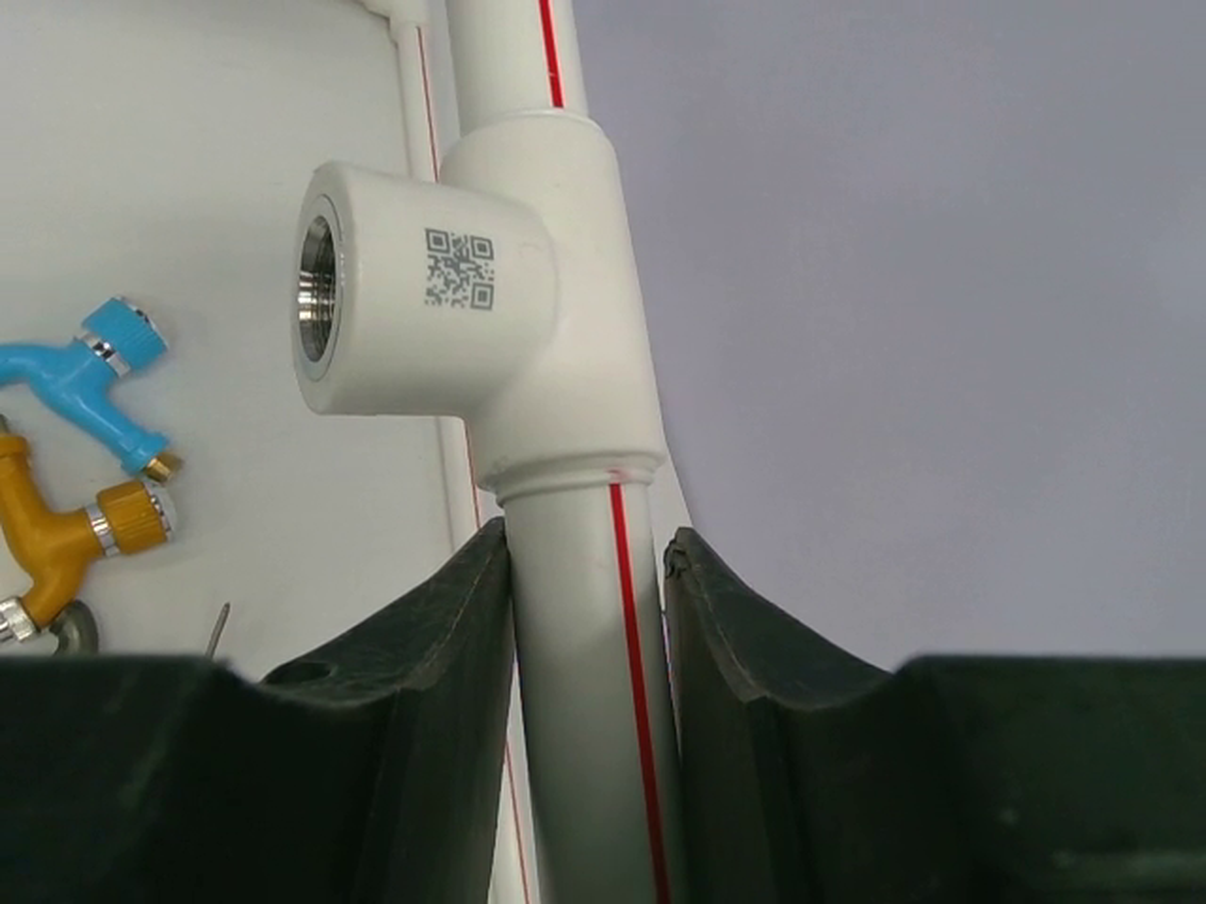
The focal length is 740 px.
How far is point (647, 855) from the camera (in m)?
0.114
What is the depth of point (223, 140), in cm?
49.3
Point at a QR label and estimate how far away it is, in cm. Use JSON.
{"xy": [458, 258], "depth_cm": 10.7}
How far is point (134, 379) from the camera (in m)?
0.427
